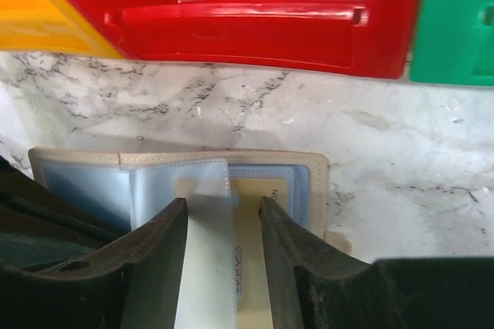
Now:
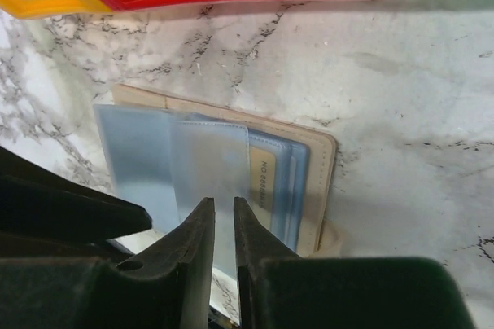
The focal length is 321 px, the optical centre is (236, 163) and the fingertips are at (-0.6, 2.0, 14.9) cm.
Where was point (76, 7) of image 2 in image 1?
[78, 50]
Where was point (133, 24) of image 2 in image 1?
[127, 65]
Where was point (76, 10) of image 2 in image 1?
[75, 52]
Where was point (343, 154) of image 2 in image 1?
[340, 194]
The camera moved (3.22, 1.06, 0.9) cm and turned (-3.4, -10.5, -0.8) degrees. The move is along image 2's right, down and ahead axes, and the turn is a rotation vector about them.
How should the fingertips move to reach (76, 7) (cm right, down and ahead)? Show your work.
Same point in image 1: (78, 50)
Lens distortion: small
Without the rotation = (78, 50) rotated by (3.4, 10.5, 0.8) degrees = (145, 35)
Parallax in x = 145 − 76 = 69 px
Pixels from centre = 145 − 236 = -91 px
Depth = (focal length × move right − pixels from centre × move ahead) / parallax = (321 × 3.22 − (-91) × 0.9) / 69 = (1033.62 − (-81.9)) / 69 = 1115.52 / 69 = 16.2 cm
Right of the camera = (x − centre x) × depth / focal length = (76 − 236) × 16.2 / 321 = -8.1 cm
Down from the camera = (y − centre y) × depth / focal length = (7 − 163) × 16.2 / 321 = -7.9 cm
From the fingertips = (right, down, depth) − fingertips = (-8.1, -7.9, 16.2) − (-0.6, 2.0, 14.9) = (-7.5, -9.9, 1.3) cm
Between the fingers? no
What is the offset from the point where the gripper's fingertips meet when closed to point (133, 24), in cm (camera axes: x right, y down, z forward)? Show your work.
Same point in image 1: (127, 65)
Lens distortion: small
Without the rotation = (127, 65) rotated by (3.4, 10.5, 0.8) degrees = (189, 47)
Parallax in x = 189 − 133 = 56 px
Pixels from centre = 189 − 236 = -47 px
Depth = (focal length × move right − pixels from centre × move ahead) / parallax = (321 × 3.22 − (-47) × 0.9) / 56 = (1033.62 − (-42.3)) / 56 = 1075.92 / 56 = 19.2 cm
Right of the camera = (x − centre x) × depth / focal length = (133 − 236) × 19.2 / 321 = -6.2 cm
Down from the camera = (y − centre y) × depth / focal length = (24 − 163) × 19.2 / 321 = -8.3 cm
From the fingertips = (right, down, depth) − fingertips = (-6.2, -8.3, 19.2) − (-0.6, 2.0, 14.9) = (-5.6, -10.3, 4.3) cm
Between the fingers? no
